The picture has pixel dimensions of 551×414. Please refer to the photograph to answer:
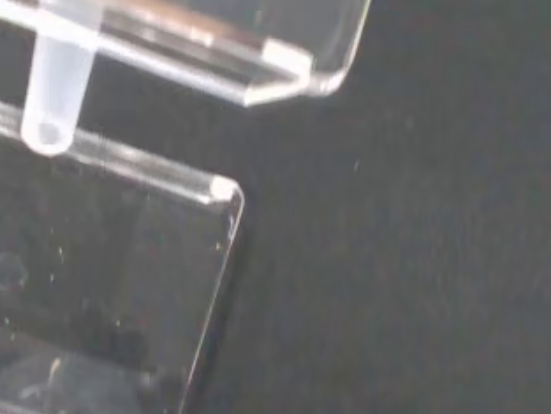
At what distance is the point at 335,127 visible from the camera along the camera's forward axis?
0.37 meters

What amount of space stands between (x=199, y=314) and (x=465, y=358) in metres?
0.09

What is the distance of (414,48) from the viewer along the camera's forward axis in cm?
39.6

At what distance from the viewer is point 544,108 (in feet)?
1.30

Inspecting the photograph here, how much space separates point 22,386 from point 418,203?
14.5 centimetres

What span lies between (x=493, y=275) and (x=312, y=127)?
0.08m

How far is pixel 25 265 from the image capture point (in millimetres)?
325

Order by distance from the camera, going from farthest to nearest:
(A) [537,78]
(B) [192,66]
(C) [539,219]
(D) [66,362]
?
(A) [537,78] → (C) [539,219] → (D) [66,362] → (B) [192,66]

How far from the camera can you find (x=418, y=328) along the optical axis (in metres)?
0.35

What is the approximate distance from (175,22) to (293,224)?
7.99 inches

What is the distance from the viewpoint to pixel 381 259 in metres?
0.35

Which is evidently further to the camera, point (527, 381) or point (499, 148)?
point (499, 148)

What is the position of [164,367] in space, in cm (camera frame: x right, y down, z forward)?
(-3.3, 4.8, 32.0)

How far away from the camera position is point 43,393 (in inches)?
12.16

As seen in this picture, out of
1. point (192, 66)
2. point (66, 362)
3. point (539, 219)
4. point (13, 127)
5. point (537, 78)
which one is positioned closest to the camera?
point (192, 66)

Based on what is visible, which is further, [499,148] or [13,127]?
[499,148]

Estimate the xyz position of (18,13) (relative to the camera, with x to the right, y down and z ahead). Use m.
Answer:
(-0.036, -0.027, 0.155)

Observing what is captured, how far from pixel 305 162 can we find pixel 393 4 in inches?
3.05

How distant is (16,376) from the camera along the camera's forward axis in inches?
12.19

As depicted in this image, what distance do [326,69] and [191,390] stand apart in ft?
0.61

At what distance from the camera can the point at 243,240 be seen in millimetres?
346

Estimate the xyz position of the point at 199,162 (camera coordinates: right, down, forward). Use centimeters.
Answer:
(-2.5, -1.4, 35.5)

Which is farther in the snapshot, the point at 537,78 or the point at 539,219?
the point at 537,78
